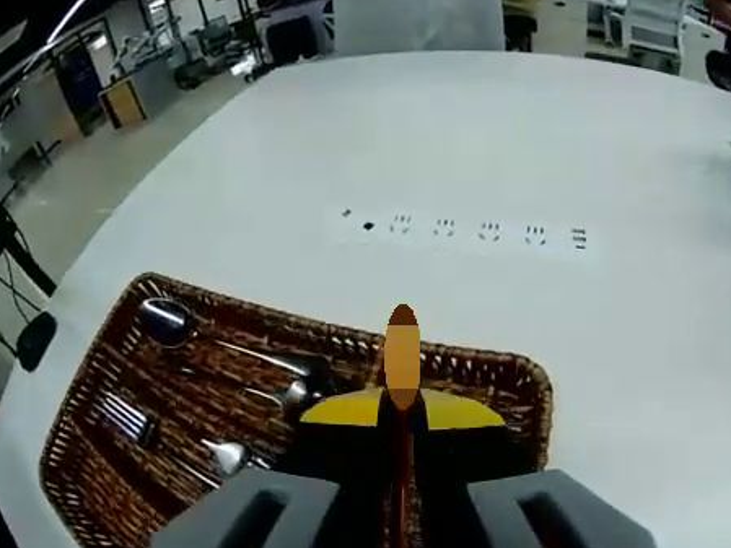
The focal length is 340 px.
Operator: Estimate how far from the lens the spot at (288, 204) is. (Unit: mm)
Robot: 381 mm or so.
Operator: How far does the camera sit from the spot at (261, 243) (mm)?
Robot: 350 mm from the camera.
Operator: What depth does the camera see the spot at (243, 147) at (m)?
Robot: 0.515 m.
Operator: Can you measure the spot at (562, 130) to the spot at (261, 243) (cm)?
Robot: Around 40.1 cm.
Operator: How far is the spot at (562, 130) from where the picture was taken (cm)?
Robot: It's about 37.2 cm away.
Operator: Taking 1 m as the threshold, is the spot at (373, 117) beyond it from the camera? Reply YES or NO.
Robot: NO
